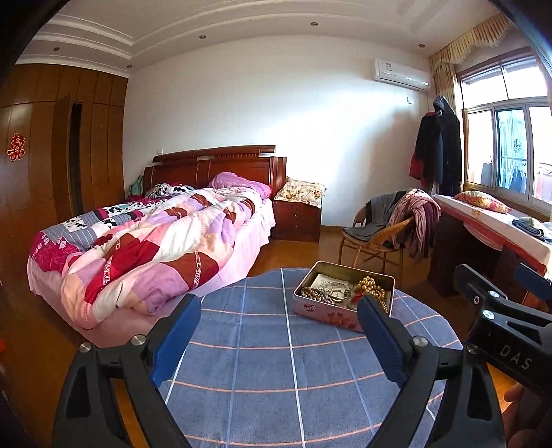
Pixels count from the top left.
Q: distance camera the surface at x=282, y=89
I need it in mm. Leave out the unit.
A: 2166
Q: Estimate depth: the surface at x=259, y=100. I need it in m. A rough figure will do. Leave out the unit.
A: 2.24
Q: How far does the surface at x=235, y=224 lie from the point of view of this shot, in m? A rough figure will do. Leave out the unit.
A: 1.31
